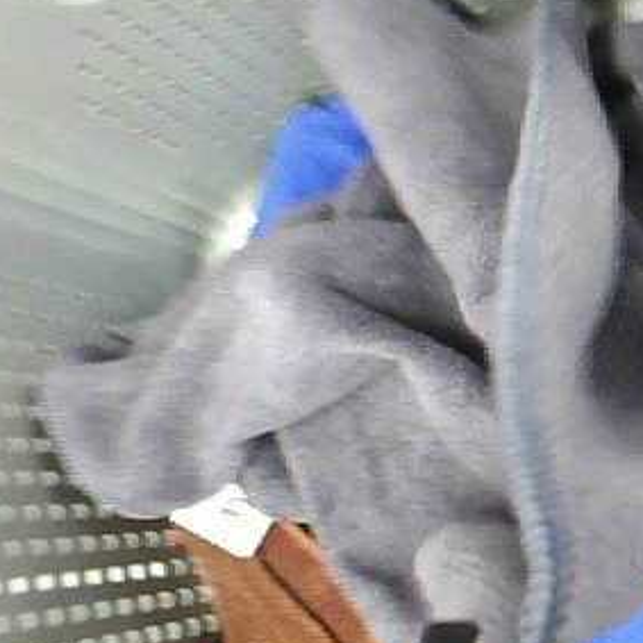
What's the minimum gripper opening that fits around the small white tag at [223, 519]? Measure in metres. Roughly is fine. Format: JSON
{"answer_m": 0.02}
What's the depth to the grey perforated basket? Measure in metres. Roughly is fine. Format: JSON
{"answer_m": 0.36}
